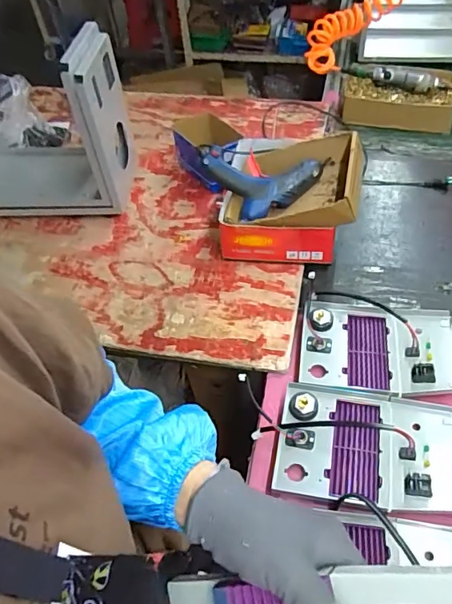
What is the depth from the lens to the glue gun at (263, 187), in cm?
83.8
